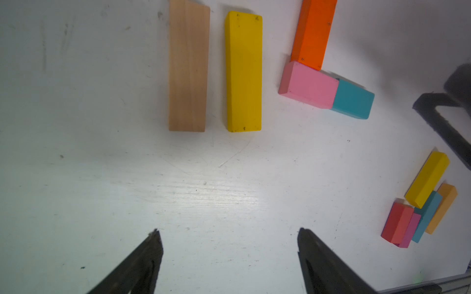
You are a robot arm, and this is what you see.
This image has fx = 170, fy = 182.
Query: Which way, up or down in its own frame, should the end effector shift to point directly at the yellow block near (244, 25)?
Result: up
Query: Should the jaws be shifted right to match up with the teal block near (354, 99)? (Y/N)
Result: Y
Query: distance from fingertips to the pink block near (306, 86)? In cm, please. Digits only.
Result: 13.7
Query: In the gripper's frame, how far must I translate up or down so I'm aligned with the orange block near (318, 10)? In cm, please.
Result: up: 12.2
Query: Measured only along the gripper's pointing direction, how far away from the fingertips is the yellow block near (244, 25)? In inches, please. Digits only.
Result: 3.8
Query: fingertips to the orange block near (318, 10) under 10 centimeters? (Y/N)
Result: N
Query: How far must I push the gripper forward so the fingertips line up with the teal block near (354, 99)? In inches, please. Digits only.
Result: 4.5
